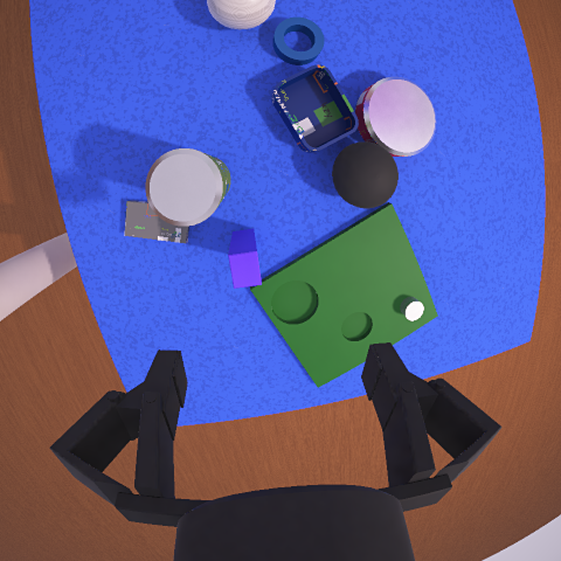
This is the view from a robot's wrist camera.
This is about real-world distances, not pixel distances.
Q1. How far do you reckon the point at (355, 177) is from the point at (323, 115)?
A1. 3 inches

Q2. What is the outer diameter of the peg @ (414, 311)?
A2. 1 inch

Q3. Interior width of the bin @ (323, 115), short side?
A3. 2 inches

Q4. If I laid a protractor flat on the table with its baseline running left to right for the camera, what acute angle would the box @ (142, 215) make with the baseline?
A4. 10°

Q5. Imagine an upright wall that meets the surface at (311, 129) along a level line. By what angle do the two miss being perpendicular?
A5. 0°

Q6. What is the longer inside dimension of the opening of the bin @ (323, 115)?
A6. 3 inches

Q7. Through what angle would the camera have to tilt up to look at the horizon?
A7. 70°

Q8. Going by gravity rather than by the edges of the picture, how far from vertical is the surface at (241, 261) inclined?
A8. 89°

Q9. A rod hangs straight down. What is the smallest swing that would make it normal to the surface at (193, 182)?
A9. 0°

